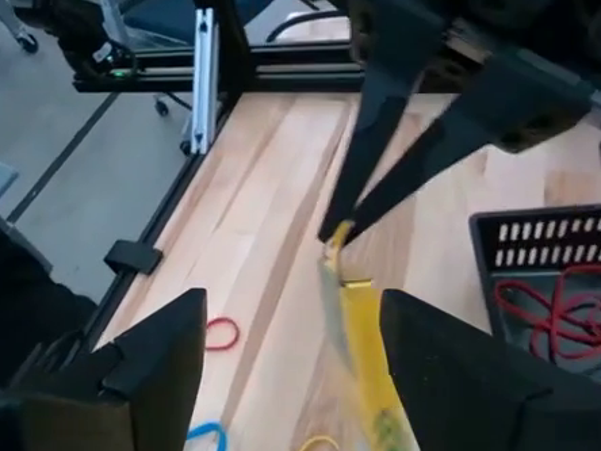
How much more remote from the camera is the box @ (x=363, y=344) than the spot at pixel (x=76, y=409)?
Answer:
8.6 cm.
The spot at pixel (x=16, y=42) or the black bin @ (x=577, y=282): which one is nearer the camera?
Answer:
The black bin @ (x=577, y=282).
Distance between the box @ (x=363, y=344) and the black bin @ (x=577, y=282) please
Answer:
25.0 cm.
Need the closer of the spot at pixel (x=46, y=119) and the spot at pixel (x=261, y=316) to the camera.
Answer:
The spot at pixel (x=261, y=316).
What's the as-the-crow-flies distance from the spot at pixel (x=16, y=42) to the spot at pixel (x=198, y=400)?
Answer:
375.5 cm.
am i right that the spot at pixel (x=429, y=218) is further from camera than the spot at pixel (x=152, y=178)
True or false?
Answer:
False.
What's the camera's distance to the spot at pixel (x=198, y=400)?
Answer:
31.3 cm.
